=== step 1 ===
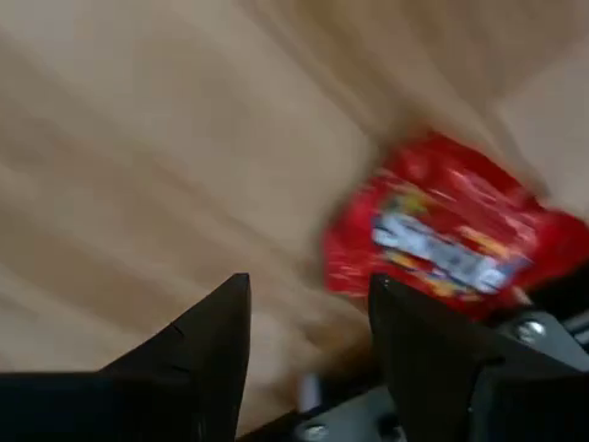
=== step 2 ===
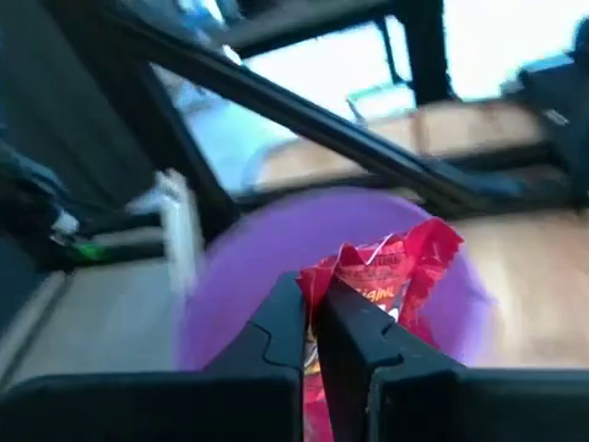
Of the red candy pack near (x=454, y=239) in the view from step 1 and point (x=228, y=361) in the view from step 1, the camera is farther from the red candy pack near (x=454, y=239) in the view from step 1.
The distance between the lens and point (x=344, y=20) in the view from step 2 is 68.2 centimeters.
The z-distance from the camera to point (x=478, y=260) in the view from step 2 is 30.6 centimeters.
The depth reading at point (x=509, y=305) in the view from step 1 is 15.3 centimeters.
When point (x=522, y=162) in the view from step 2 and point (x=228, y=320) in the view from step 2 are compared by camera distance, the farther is point (x=522, y=162) in the view from step 2.
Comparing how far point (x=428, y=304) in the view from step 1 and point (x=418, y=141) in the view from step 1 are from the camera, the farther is point (x=418, y=141) in the view from step 1.
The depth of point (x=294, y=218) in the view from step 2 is 23.8 centimeters.
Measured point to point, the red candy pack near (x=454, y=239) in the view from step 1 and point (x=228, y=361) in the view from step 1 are 9.4 centimeters apart.
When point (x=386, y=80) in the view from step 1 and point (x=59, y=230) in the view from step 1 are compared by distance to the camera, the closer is point (x=386, y=80) in the view from step 1.
